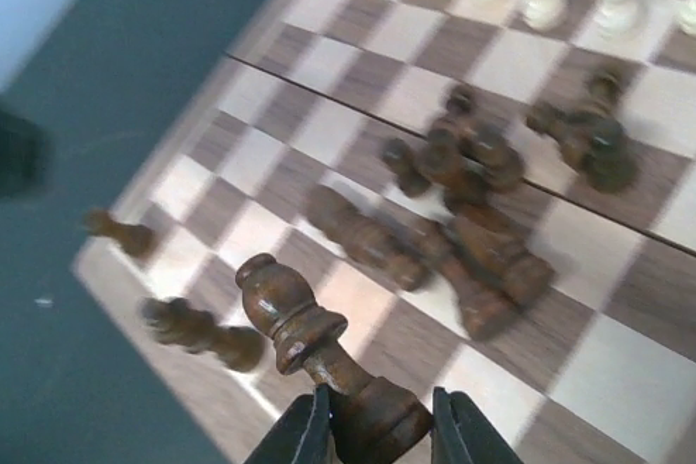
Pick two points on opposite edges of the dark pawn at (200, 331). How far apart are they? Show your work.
True span ≈ 1.5 cm
Edges: (193, 353), (208, 312)
Span in pixels = √((208 − 193)² + (353 − 312)²) = 44 px
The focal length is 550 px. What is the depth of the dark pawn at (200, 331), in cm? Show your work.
Depth = focal length × true span ÷ span in pixels = 550 × 1.5 ÷ 44 = 18.8 cm
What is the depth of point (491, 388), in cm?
17.2
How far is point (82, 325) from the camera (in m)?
0.308
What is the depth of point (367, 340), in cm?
19.8
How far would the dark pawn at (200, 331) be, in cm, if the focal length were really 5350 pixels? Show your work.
Depth = focal length × true span ÷ span in pixels = 5350 × 1.5 ÷ 44 = 182.4 cm
